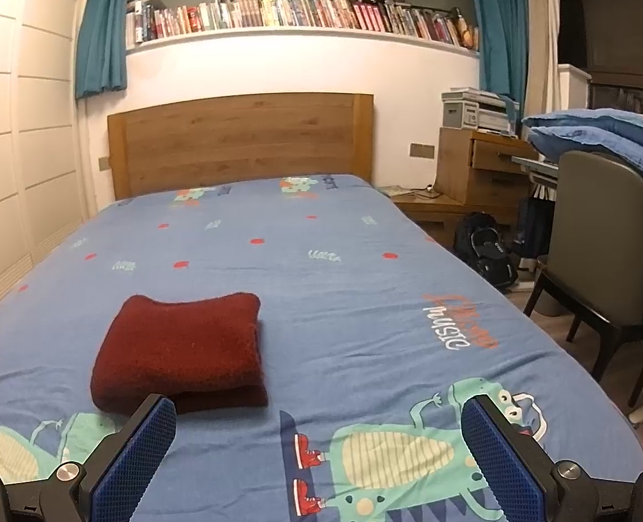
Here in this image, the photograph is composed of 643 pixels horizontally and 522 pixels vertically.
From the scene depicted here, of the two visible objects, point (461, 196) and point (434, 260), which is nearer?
point (434, 260)

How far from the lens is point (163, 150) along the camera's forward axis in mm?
1770

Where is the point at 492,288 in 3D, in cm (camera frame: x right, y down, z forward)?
(40.4, 5.8, 74.5)

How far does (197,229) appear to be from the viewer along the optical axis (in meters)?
1.114

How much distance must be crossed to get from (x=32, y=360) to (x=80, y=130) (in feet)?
6.044

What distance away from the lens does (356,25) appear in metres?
1.685

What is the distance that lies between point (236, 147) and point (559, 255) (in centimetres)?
164.8

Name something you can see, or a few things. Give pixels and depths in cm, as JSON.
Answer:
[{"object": "grey printer", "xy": [476, 110], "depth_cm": 169.9}, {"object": "wooden cabinet", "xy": [482, 171], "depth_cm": 173.1}, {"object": "long white shelf", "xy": [300, 30], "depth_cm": 166.8}, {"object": "padded grey-green chair", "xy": [602, 238], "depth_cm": 73.5}]

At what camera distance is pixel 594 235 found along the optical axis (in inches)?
29.98

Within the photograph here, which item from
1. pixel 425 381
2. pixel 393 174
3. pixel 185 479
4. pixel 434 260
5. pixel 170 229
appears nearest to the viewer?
pixel 185 479

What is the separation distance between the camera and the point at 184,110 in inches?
67.28

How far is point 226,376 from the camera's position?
1.256 ft

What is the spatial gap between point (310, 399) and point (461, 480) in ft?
0.733

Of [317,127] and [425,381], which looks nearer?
[425,381]

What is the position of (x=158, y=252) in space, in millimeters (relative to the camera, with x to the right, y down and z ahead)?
(-472, -33, 928)

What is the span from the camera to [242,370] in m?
0.390

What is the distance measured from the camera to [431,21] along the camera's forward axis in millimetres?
1706

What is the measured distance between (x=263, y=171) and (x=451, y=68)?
1.350 m
